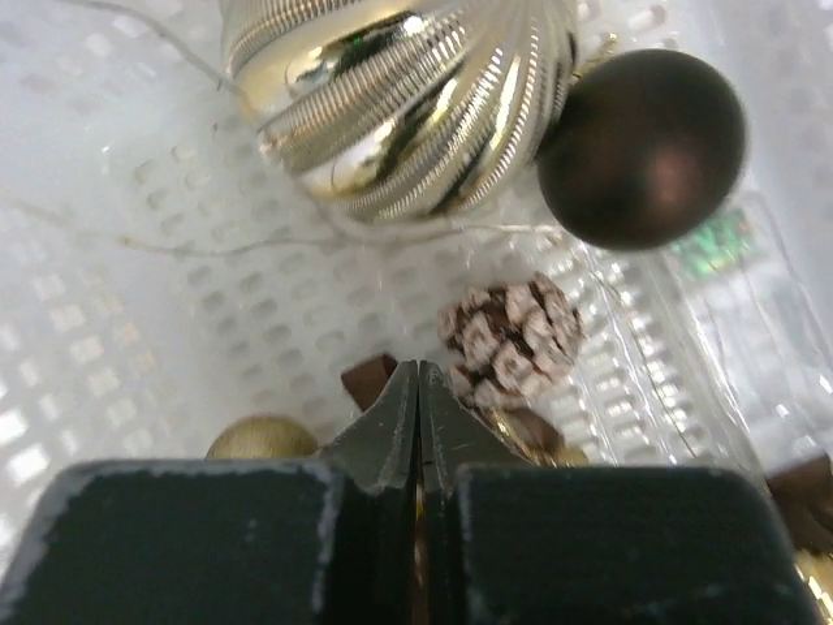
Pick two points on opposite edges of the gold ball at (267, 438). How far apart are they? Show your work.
Physical span ≈ 2.9 cm
Edge pixels: (218, 438), (314, 438)
Span in the image = 314 - 218 = 96 px
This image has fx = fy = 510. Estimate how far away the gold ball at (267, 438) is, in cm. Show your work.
Distance from the camera = focal length × physical span / span in the image = 510 × 2.9 / 96 = 15.4 cm
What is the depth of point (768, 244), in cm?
15.1
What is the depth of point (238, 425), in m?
0.155
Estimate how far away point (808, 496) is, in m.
0.154
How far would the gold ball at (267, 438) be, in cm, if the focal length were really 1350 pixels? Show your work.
Distance from the camera = focal length × physical span / span in the image = 1350 × 2.9 / 96 = 40.8 cm
